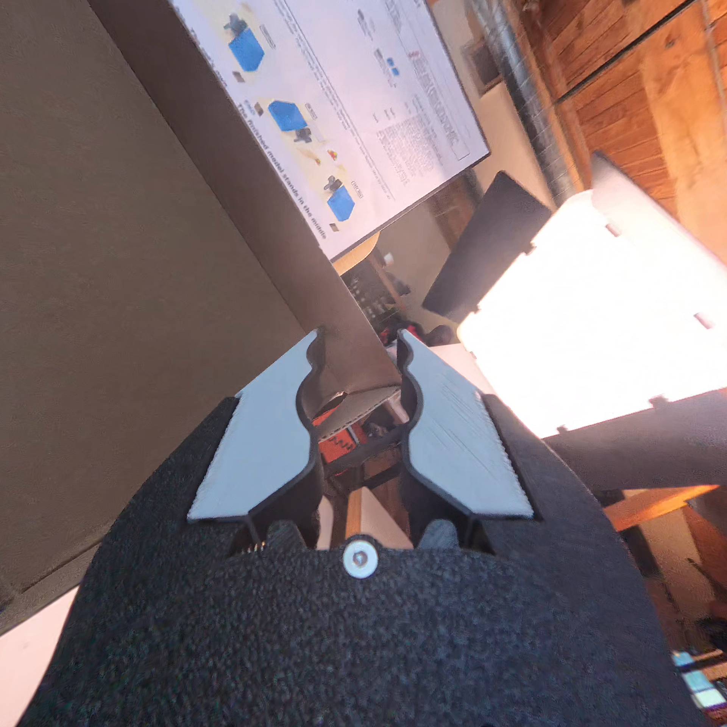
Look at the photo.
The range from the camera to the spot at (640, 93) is 239.8 centimetres.
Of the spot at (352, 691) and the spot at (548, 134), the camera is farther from the spot at (548, 134).
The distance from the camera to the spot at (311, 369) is 10.5 centimetres.
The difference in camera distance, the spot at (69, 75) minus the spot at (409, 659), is 10.1 centimetres.
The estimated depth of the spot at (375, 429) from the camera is 234.4 centimetres.
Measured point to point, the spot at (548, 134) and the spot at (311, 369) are 323.9 centimetres apart.
